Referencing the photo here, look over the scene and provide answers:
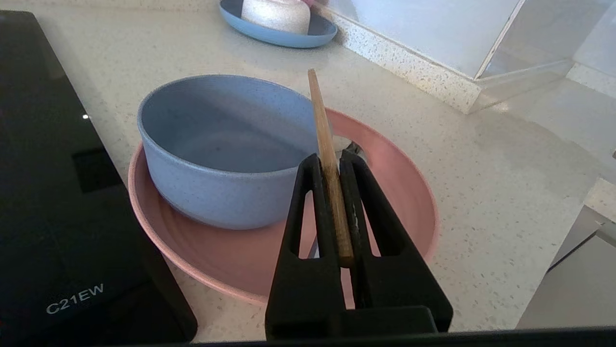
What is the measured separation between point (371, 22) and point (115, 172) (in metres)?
0.453

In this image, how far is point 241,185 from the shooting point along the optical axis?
0.149 metres

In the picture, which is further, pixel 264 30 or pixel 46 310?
pixel 264 30

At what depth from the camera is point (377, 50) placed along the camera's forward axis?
19.32 inches

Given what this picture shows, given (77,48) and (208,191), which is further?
(77,48)

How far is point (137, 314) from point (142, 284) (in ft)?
0.051

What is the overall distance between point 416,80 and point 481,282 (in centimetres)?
33.2

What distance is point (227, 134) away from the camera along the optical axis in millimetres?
243

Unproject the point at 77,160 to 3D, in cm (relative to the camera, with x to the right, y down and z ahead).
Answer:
(-15.7, -1.2, 21.1)

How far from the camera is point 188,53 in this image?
1.261 feet

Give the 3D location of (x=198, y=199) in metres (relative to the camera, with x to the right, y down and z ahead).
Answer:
(-0.055, 0.011, 0.156)

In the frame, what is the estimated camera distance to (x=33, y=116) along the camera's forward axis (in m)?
0.238

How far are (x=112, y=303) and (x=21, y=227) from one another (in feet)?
0.239

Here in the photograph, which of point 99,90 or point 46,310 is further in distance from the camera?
point 99,90

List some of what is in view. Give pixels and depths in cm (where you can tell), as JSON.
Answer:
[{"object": "single tan chopstick", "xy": [323, 125]}, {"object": "blue-grey bowl", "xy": [216, 144], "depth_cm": 23.7}, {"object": "salmon-pink plate", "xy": [399, 193], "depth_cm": 23.6}, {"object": "tabletop", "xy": [481, 159]}]

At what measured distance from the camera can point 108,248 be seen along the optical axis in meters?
0.166

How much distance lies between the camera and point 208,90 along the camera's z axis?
21.9 centimetres

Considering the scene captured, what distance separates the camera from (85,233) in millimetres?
171
